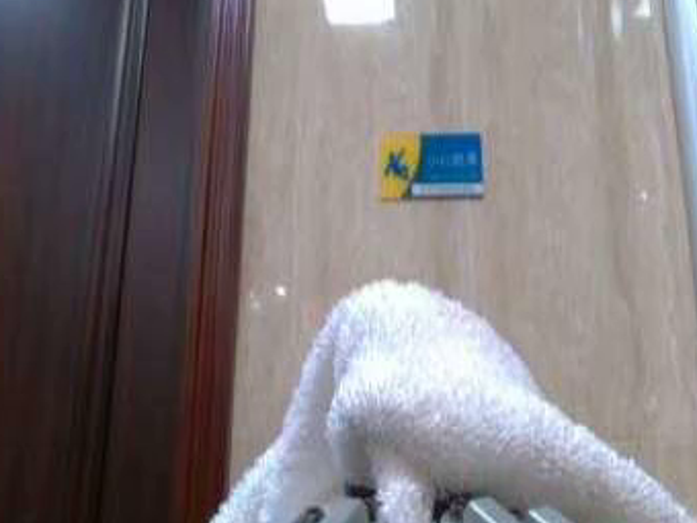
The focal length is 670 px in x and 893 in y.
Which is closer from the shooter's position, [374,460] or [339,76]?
[374,460]

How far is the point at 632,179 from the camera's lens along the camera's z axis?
77.9 centimetres

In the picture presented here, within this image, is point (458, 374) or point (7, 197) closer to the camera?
point (458, 374)

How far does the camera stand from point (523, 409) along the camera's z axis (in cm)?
17.6

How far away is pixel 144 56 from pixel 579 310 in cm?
67.4

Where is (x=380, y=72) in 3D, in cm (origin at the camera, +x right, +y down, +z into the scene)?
(4.0, -17.8, 84.7)

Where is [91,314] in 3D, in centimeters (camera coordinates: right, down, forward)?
(-34.5, 5.4, 90.5)

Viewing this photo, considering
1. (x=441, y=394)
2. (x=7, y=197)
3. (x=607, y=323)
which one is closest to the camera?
(x=441, y=394)

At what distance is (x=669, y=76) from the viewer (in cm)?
80.7

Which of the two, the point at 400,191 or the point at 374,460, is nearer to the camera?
the point at 374,460

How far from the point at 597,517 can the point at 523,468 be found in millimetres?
22

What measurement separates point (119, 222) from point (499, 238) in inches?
20.38

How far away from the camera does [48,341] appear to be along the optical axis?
90.2 centimetres

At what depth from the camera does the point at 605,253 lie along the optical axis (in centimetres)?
75.9

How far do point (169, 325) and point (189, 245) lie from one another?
130mm

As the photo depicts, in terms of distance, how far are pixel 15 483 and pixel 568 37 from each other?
820 millimetres

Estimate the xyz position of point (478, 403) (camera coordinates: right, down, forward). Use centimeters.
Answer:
(3.4, 2.8, 17.6)

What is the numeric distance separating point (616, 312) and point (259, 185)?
432 millimetres

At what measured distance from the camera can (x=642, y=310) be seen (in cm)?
73.7

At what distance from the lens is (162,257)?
0.916 m

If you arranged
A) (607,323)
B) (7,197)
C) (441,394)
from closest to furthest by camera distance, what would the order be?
(441,394), (607,323), (7,197)

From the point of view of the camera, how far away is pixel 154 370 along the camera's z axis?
0.876 metres

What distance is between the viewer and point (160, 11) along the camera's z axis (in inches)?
40.14
